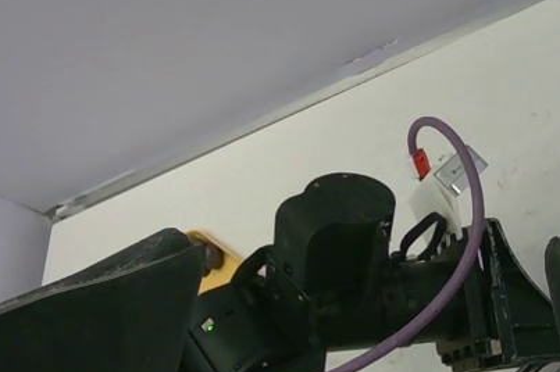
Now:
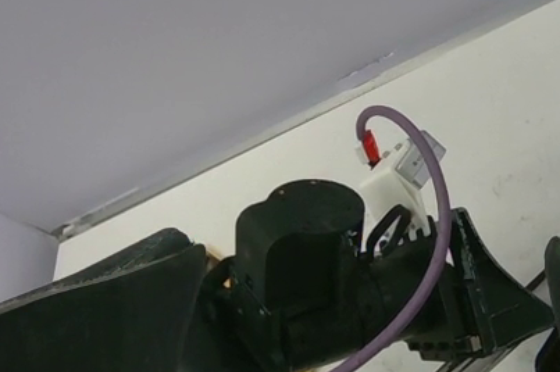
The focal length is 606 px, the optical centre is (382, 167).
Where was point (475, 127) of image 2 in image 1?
[481, 118]
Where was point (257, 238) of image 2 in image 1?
moved
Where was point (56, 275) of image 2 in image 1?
[49, 257]
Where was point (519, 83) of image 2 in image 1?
[525, 75]
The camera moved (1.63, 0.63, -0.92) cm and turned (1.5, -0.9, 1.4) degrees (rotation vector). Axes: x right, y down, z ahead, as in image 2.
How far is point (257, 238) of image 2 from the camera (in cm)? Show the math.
In image 1: it moved, so can't triangulate
Depth ≈ 32.3 cm
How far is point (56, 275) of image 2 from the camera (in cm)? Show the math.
In image 1: (49, 257)
Lens distortion: small
With the camera's turn undone = (49, 257) rotated by (-1.5, 0.9, -1.4) degrees = (62, 280)
Shift in x = 62 - 56 = 6 px, too small to triangulate
Depth ≈ 103.1 cm
